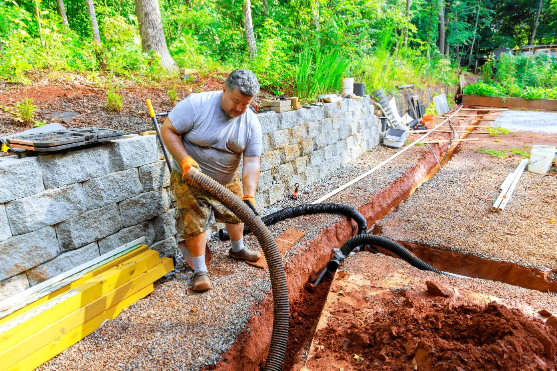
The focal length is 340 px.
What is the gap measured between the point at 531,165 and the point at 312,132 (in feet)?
14.2

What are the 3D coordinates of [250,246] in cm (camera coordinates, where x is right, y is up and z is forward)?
(-33, -73, 400)

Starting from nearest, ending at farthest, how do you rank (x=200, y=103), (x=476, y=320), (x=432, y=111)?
(x=476, y=320) < (x=200, y=103) < (x=432, y=111)

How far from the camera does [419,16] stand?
19328mm

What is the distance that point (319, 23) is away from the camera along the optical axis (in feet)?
28.7

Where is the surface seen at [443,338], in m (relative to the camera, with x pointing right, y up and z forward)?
(1.12, -1.04, 2.28)

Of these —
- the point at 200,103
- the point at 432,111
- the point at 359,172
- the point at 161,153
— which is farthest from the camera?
the point at 432,111

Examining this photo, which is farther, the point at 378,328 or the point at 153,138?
the point at 153,138

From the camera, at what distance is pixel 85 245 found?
9.58ft

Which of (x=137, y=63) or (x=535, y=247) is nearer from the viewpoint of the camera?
(x=535, y=247)

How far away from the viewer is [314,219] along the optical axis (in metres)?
4.79

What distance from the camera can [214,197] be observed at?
2469 mm

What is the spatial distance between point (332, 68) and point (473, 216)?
406 cm

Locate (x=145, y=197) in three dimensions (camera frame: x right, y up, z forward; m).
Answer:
(-1.32, -0.11, 3.33)

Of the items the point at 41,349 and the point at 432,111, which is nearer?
the point at 41,349

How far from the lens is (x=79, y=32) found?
1058 cm

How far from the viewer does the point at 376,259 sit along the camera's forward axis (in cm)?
393

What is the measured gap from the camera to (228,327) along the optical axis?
2711 millimetres

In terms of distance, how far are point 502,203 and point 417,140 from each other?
13.3ft

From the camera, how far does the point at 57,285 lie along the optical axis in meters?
2.61

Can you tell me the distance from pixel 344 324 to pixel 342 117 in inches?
201

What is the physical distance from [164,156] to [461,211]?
170 inches

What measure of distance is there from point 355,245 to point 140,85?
3.95m
